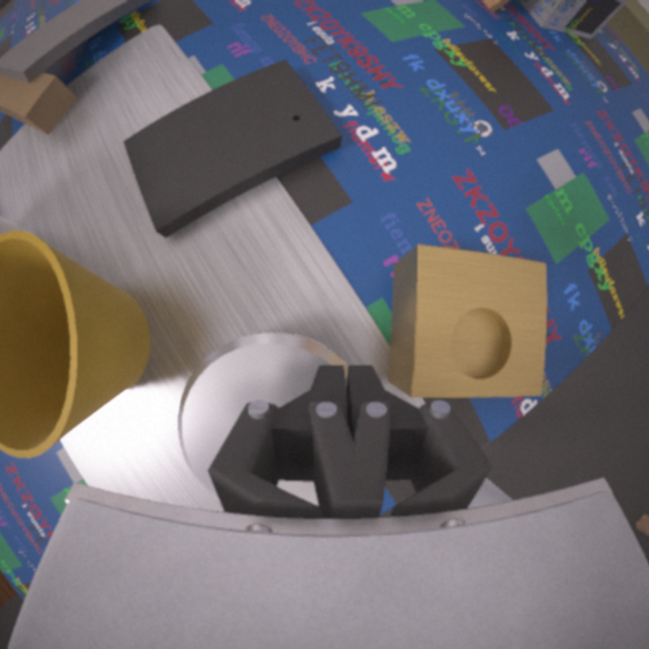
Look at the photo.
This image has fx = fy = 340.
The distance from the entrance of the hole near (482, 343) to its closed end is 0.3 in.
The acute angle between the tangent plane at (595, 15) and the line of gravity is 0 deg.
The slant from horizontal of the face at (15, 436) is 80 deg.
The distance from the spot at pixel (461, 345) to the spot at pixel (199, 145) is 6.4 in.
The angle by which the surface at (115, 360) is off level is 81 deg.
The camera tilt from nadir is 2 deg.
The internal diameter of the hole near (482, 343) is 1.1 in.
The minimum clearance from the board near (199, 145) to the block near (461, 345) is 2.8 in.
